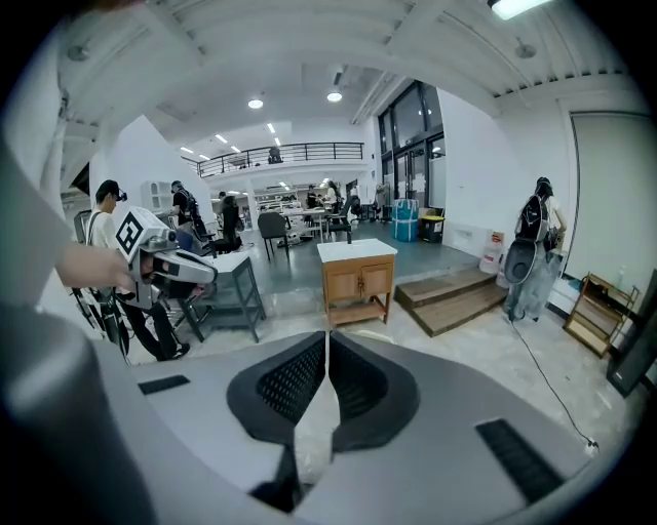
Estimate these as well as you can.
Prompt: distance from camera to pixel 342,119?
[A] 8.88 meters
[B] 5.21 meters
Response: [B]

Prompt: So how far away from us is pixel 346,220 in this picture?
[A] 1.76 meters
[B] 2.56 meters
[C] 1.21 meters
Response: [B]

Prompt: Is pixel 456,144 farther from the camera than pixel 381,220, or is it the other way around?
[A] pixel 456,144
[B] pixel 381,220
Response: [B]

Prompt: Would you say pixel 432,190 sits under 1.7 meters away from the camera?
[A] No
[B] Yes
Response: [A]

